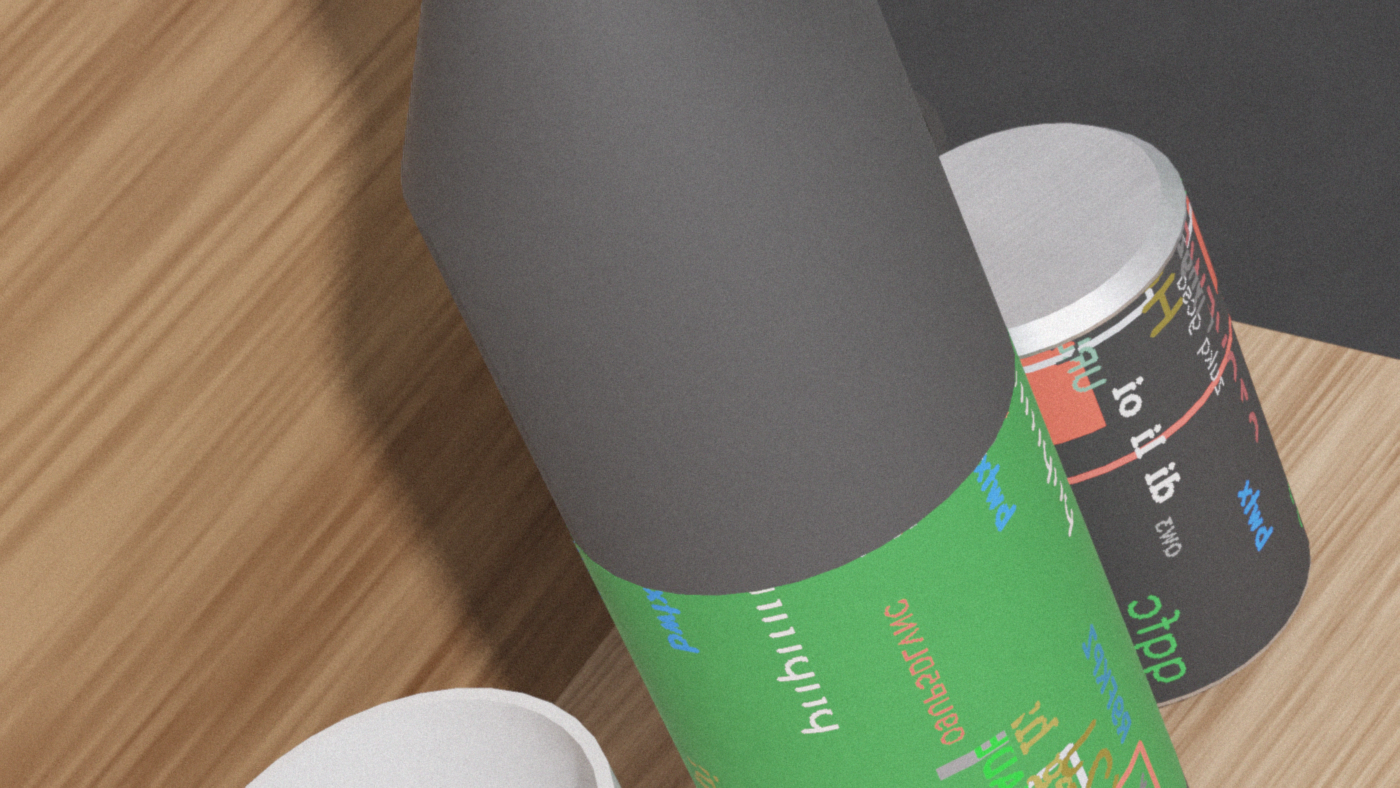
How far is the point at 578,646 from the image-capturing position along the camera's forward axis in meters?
0.99

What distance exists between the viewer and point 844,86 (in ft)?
2.34

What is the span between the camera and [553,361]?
28.61 inches

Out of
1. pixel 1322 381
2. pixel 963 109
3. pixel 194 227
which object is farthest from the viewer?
pixel 963 109

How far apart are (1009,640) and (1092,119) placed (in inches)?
75.14

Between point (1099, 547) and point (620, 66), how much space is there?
22.8 centimetres

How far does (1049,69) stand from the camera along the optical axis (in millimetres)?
2716

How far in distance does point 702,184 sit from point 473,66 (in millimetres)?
43

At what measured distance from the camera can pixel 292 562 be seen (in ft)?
3.00

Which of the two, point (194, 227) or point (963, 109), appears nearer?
point (194, 227)

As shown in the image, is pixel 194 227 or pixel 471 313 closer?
pixel 471 313

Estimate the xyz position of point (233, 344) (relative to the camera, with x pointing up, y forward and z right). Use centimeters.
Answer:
(1.0, 89.2, -9.7)

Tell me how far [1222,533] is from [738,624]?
0.17 m

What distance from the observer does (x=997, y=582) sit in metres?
0.77

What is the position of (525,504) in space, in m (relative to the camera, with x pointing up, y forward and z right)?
(-0.025, 0.972, -0.039)

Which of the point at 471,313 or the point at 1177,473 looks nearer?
the point at 471,313

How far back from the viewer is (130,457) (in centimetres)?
87.4

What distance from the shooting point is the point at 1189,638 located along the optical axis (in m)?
0.91

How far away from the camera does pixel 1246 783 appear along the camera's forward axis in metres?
0.90

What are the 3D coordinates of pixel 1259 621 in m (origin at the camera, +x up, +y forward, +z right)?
(-0.048, 0.913, 0.119)

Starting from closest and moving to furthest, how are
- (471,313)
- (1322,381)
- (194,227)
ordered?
(471,313) < (194,227) < (1322,381)

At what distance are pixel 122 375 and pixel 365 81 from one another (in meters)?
0.09

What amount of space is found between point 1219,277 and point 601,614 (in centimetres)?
154.4
